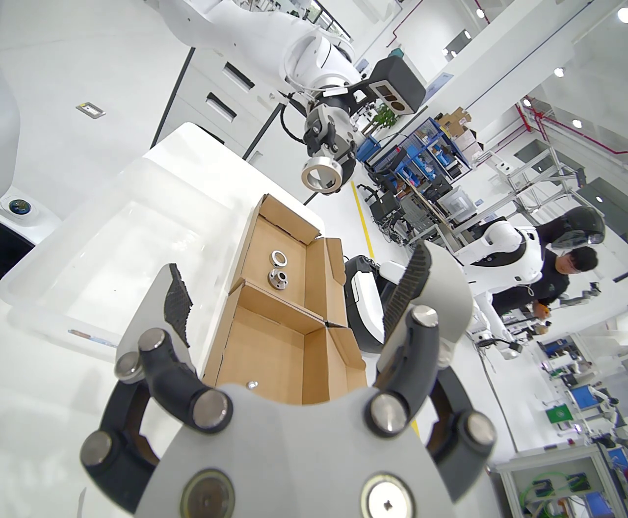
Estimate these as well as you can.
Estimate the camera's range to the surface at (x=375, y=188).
480.7 cm

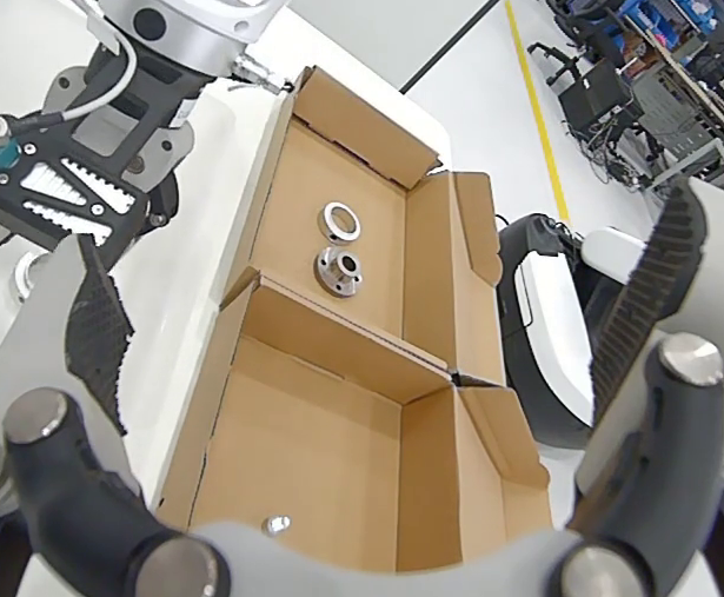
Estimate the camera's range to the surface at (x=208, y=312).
48.8 cm

